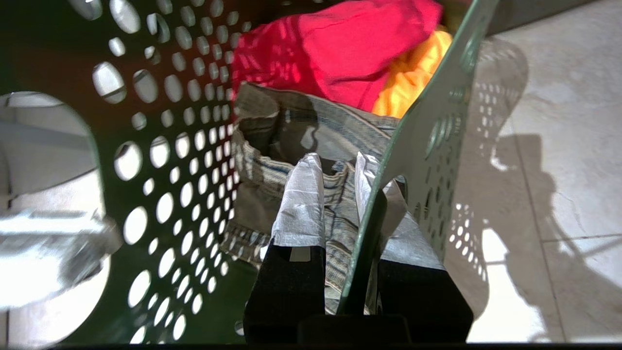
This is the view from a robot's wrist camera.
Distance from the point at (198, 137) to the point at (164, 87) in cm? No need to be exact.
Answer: 4 centimeters
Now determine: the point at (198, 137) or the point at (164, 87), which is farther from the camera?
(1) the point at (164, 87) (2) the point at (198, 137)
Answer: 2
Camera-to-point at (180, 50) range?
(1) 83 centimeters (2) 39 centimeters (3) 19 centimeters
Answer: 3
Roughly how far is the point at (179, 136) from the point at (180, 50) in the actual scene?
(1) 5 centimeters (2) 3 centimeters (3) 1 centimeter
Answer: 1
